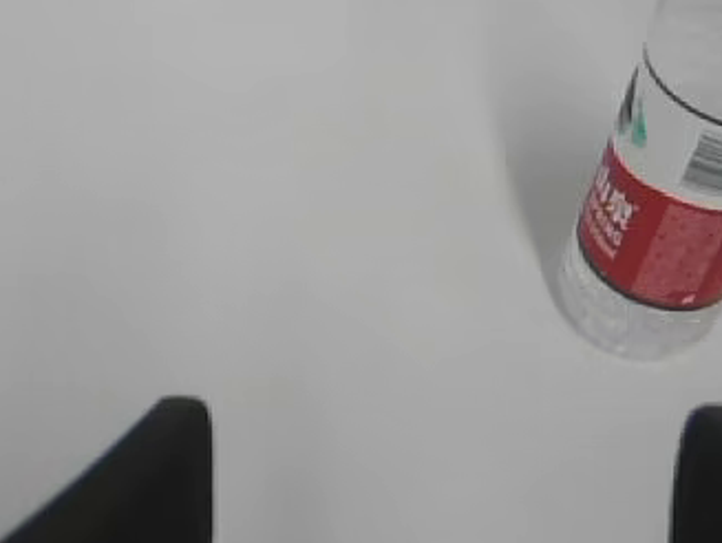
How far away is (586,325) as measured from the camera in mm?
411

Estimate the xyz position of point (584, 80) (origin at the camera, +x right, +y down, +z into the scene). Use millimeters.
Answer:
(111, -95, 528)

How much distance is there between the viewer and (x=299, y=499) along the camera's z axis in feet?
1.164

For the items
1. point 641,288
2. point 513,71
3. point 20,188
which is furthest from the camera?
point 513,71

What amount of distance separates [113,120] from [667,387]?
253mm

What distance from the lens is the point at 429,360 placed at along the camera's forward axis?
398 millimetres

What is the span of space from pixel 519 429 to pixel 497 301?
0.191 feet

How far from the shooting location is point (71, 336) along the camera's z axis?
0.389 m

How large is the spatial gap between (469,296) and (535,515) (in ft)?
0.307

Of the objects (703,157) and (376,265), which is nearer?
(703,157)

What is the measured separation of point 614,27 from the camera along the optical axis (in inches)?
22.18

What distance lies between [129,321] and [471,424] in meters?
0.126

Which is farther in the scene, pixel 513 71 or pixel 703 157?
pixel 513 71

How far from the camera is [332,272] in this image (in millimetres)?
422

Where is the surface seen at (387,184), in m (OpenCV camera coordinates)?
(0.011, -0.037, 0.459)

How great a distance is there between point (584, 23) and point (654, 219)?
23.7 centimetres

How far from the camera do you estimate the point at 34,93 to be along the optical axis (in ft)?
1.555

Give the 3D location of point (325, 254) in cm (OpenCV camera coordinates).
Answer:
(-1.4, -0.7, 42.8)

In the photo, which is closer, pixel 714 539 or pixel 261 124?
pixel 714 539

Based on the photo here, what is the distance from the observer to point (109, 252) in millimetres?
417

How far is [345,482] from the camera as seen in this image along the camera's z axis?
361 millimetres

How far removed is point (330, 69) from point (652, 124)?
209 mm

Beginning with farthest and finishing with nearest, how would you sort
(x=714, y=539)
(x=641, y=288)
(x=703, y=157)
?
1. (x=641, y=288)
2. (x=703, y=157)
3. (x=714, y=539)
